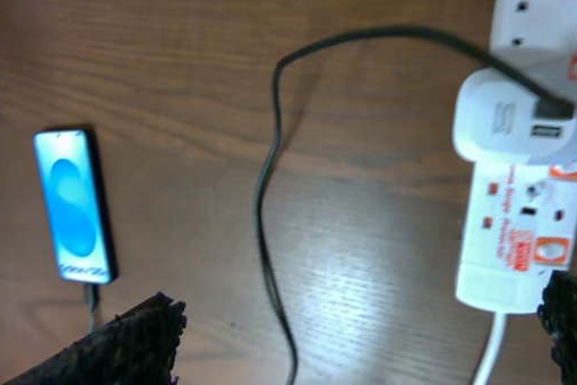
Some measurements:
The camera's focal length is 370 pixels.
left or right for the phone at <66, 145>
left
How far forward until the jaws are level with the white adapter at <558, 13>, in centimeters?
14.8 centimeters
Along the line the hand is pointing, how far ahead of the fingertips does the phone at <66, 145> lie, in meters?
0.262 meters
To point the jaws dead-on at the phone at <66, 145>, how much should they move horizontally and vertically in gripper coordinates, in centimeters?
left: 27.3 centimeters, then down: 4.6 centimeters
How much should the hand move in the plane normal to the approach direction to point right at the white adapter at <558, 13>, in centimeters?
right: 11.6 centimeters, then up: 7.1 centimeters
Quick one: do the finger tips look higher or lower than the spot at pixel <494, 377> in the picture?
higher
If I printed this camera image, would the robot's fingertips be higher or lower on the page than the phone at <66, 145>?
lower
